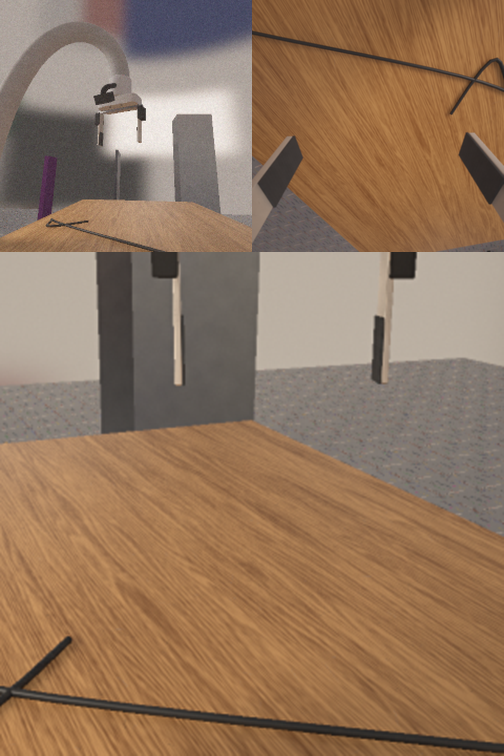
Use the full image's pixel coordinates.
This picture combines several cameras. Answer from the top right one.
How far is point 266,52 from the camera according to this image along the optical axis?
28.2 cm

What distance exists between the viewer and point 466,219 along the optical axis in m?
0.520

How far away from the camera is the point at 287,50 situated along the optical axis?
0.279m

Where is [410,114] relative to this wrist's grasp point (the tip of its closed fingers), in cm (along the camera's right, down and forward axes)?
(6.7, -3.6, 22.7)

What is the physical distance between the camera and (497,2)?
23.8 cm

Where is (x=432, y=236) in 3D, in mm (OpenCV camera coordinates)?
(195, 397, 577)

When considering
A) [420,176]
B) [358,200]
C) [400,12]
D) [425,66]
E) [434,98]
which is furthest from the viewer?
[358,200]

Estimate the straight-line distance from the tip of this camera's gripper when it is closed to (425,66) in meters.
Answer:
0.225

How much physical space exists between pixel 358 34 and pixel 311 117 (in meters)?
0.190

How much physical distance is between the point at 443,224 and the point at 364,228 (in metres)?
0.270

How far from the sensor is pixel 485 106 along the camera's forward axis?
1.054 ft

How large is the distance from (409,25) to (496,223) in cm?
64.3

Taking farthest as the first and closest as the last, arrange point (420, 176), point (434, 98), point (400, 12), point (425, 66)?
point (420, 176) → point (434, 98) → point (425, 66) → point (400, 12)

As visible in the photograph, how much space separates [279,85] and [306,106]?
0.201 ft

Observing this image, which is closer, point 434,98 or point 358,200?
point 434,98

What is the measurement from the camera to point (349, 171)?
0.423 metres

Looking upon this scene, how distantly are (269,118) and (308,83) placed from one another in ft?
0.416

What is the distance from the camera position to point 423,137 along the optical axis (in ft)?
1.189

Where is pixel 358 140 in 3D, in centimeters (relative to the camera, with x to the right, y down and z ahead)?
(-4.5, 3.4, 37.2)

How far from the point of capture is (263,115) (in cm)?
34.5

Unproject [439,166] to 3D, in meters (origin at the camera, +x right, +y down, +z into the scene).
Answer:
(0.154, 0.102, 0.406)

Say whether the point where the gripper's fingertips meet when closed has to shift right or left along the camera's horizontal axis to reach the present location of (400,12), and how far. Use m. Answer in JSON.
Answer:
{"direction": "right", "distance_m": 0.033}

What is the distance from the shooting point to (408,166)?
0.408 meters

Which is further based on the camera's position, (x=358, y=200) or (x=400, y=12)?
(x=358, y=200)

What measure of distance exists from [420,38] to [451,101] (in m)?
0.135

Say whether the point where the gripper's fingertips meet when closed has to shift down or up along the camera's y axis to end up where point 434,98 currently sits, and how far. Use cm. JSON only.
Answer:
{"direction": "up", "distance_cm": 6.8}

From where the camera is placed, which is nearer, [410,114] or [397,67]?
[397,67]
